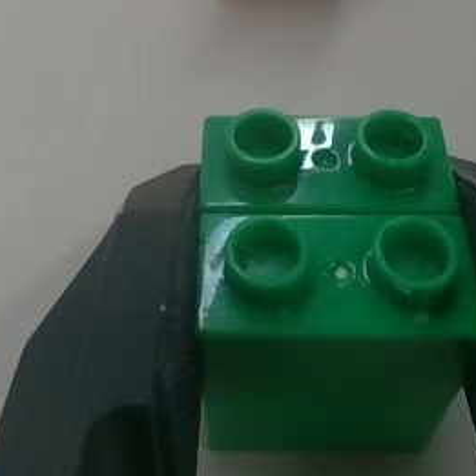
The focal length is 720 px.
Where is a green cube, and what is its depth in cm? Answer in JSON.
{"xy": [341, 312], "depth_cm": 7.4}
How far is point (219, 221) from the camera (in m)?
0.084
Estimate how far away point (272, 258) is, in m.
0.079
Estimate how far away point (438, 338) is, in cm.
7.3
